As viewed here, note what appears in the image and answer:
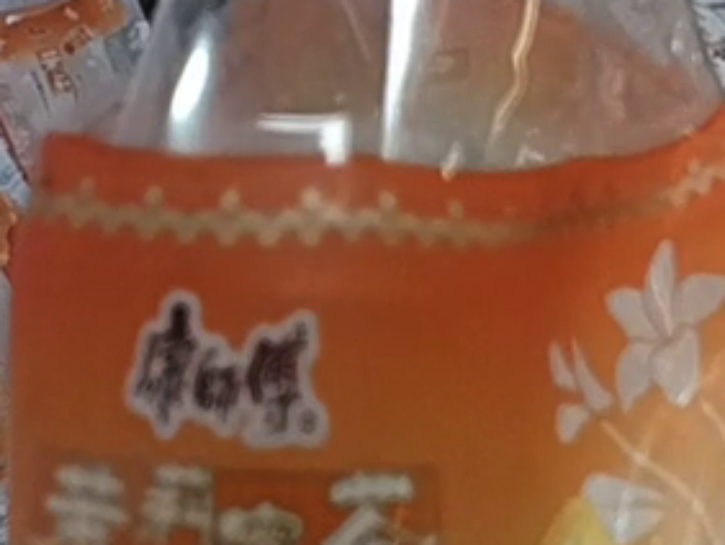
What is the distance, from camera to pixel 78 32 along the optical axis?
539mm

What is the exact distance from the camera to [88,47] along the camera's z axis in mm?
545

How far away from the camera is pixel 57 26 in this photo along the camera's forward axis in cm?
53.6

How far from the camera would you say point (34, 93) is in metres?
0.56

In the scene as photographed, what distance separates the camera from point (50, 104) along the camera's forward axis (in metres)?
0.56

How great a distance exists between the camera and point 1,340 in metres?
0.38
